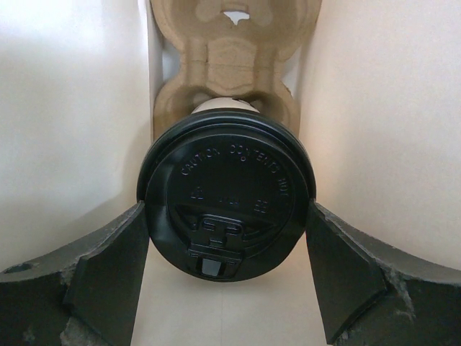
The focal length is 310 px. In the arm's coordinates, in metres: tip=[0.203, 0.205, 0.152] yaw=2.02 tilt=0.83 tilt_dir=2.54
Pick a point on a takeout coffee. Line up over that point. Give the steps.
Takeout coffee: at (225, 194)
Where the gripper would land: (228, 209)
Error right in the image ~ -0.006 m
Error up in the image ~ 0.013 m
Image right, in the arm's axes = (cos(yaw), sin(yaw)) = (cos(2.02), sin(2.02)) = (-0.434, 0.901)
Image up, in the arm's axes = (-sin(yaw), cos(yaw)) = (-0.901, -0.434)
Move = error right * image right + error up * image up = -0.006 * (-0.434, 0.901) + 0.013 * (-0.901, -0.434) = (-0.009, -0.011) m
Target = tip + move = (0.203, 0.205) + (-0.009, -0.011) = (0.194, 0.194) m
Distance to move = sqrt((-0.009)**2 + (-0.011)**2) = 0.014 m
Lined up before the move (within 0.02 m)? 0.014 < 0.02, so yes
